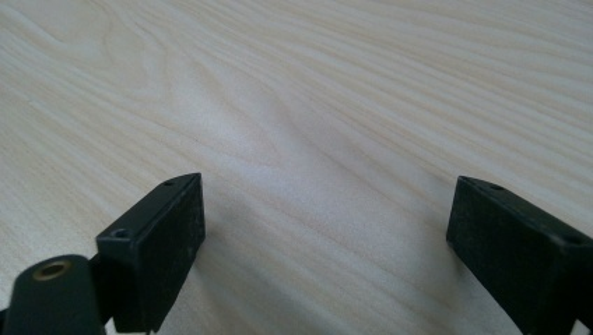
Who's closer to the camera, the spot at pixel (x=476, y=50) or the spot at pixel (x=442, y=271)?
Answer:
the spot at pixel (x=442, y=271)
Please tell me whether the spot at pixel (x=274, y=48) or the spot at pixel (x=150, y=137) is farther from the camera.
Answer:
the spot at pixel (x=274, y=48)
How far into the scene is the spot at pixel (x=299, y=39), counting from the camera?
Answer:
15.0 centimetres
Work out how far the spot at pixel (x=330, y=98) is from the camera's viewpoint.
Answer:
13.1 centimetres
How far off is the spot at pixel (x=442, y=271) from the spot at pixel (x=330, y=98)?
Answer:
7.9 centimetres
